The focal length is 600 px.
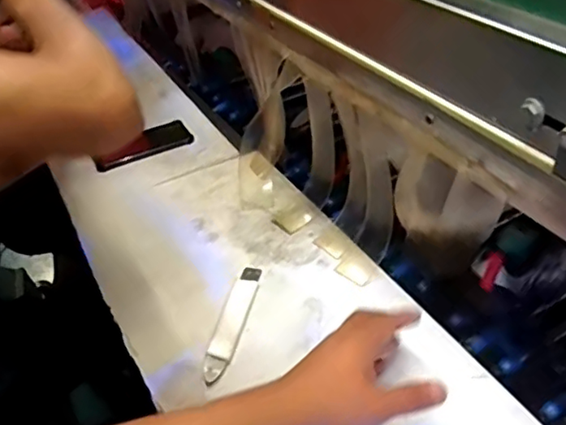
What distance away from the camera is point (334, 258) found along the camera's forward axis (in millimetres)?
738

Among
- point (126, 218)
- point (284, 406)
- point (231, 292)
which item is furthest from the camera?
point (126, 218)

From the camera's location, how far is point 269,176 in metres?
0.839

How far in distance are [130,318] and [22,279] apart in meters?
1.119

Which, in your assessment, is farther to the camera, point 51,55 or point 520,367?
point 520,367

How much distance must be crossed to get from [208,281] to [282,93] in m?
0.262

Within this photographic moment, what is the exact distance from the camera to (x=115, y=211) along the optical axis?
86.3cm

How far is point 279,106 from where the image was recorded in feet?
2.634

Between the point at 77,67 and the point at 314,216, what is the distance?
377mm

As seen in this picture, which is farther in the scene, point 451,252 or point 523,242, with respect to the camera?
point 451,252

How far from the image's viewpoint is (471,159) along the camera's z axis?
0.511 metres

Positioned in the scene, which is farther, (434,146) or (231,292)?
(231,292)

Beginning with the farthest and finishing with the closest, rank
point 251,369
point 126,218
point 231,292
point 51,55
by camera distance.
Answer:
point 126,218 > point 231,292 > point 251,369 > point 51,55

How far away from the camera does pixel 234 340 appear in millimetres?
638

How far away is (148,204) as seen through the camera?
34.13 inches

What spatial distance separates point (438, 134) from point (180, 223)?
40.6cm

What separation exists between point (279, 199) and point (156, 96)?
44.5 centimetres

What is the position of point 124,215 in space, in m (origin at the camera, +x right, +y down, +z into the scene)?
(-0.224, 0.005, 0.852)

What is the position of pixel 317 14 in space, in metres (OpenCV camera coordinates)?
(0.042, -0.246, 0.745)

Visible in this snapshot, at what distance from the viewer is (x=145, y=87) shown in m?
1.171

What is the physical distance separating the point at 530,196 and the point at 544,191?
0.012m

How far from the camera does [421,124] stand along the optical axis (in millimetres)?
553

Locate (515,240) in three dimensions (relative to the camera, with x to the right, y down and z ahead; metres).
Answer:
(0.240, 0.029, 0.618)
